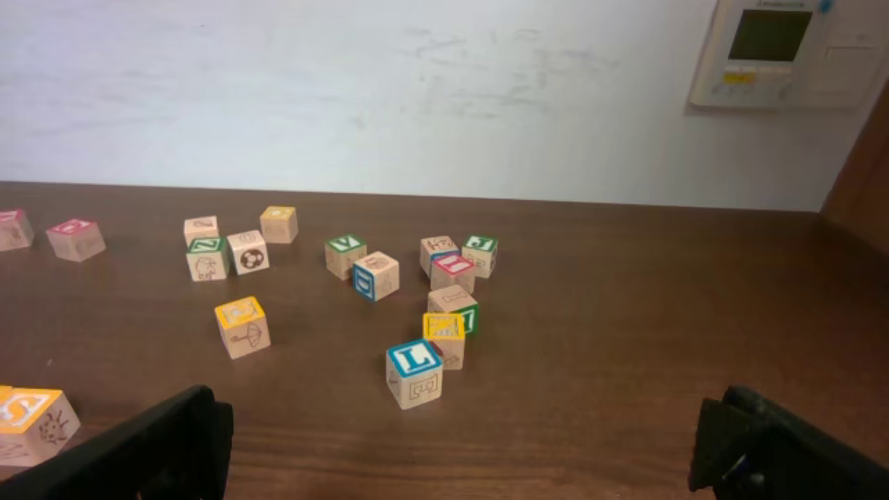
Question: check: width of the blue-faced cube located at (x=375, y=268) < 0.09 metres?
Answer: yes

Question: The stray cube located at (x=414, y=372) less wide than 0.02 metres?
Answer: no

Question: Is the stray cube located at (x=414, y=372) nearer to the camera than the blue-faced cube located at (x=375, y=268), or the other way round?
Answer: the stray cube

